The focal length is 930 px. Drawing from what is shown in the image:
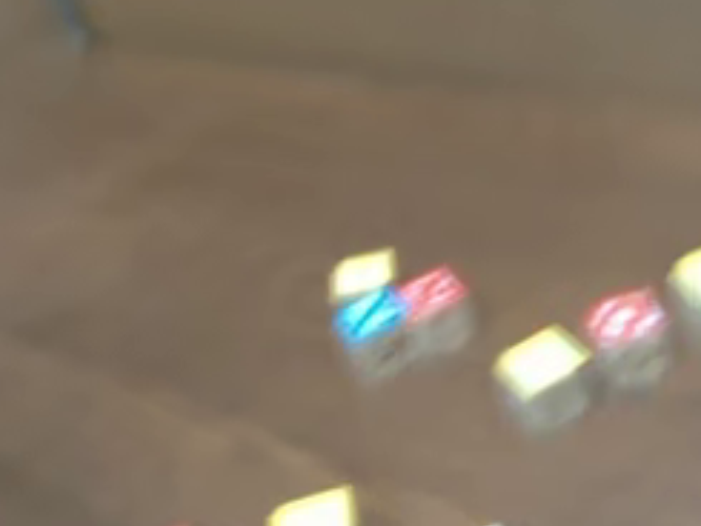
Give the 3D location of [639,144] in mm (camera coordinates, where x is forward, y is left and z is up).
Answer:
(613, -196, 80)

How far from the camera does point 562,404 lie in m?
0.430

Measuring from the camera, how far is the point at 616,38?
0.654 metres

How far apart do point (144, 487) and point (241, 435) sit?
0.052m

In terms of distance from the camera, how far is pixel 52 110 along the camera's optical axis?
0.939 metres

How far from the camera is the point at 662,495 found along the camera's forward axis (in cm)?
39.1

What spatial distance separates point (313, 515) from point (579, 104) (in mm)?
406

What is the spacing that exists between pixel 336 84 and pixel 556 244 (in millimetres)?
333

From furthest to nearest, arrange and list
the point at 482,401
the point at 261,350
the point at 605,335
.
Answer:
the point at 261,350 → the point at 482,401 → the point at 605,335

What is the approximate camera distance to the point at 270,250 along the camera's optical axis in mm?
622

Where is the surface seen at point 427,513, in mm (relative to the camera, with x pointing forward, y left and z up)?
(418, -35, -109)

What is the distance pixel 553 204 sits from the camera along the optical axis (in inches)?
22.92

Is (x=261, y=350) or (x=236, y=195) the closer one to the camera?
(x=261, y=350)

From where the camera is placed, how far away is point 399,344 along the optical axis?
1.599 feet

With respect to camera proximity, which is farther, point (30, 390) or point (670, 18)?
point (670, 18)

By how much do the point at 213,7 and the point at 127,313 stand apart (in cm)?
43.6

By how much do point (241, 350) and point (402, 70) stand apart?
1.186 ft

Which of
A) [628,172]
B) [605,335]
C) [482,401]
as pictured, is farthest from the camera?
[628,172]

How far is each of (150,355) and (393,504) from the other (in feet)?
0.657

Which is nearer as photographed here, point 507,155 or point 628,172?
point 628,172

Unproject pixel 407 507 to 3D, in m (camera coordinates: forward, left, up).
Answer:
(0.424, -0.026, -0.108)

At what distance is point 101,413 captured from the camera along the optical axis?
53.1 cm

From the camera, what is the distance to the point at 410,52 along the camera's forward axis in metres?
0.790
